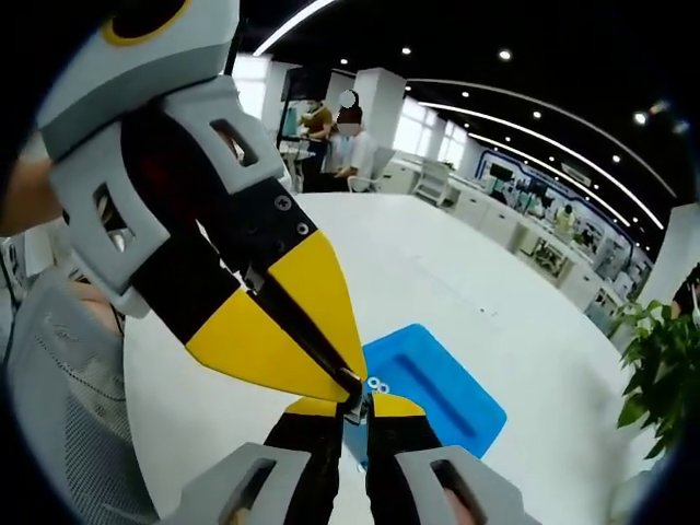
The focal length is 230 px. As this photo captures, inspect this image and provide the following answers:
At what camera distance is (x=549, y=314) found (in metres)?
0.484

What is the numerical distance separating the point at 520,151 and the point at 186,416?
654.7 cm

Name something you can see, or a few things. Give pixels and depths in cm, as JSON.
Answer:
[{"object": "white worktop", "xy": [459, 273], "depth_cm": 53.4}, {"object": "blue mat", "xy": [438, 399], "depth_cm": 24.4}, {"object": "tweezers", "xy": [356, 411], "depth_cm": 8.8}]

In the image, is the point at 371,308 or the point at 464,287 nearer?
the point at 371,308

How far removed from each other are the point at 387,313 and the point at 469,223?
2.375 meters

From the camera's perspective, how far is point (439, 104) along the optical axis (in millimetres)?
3750

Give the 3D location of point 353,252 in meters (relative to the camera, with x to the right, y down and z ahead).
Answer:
(0.001, -0.054, 0.504)

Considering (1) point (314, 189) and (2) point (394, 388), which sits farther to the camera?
(1) point (314, 189)

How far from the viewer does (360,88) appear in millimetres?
3152

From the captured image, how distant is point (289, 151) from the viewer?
182.3cm

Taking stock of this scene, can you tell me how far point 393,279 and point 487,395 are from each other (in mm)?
288

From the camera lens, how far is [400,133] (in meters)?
4.169

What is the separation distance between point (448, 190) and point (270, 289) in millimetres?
2889

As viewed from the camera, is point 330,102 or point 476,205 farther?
point 330,102

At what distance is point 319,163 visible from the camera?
7.100 ft

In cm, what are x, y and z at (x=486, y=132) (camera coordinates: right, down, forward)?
(331.5, -360.0, 422.6)

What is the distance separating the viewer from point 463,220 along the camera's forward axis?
7.651 ft

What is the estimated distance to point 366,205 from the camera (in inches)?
31.81
